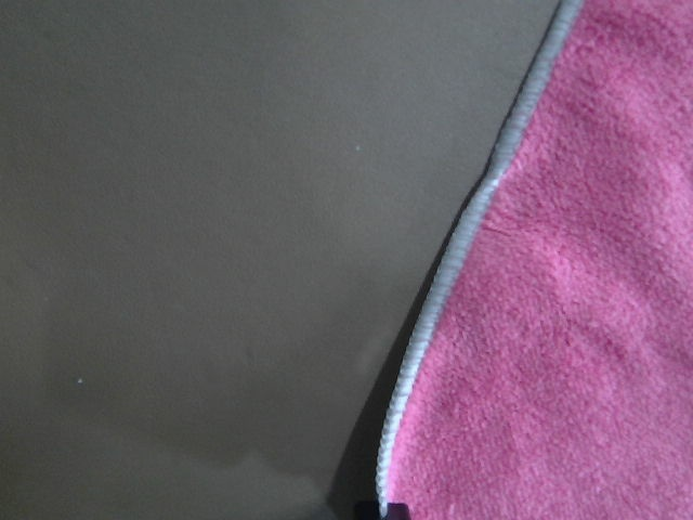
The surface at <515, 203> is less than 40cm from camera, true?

yes

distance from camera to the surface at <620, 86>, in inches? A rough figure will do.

6in

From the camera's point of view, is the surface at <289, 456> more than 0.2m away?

no

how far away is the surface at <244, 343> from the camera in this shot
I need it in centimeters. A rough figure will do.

16cm

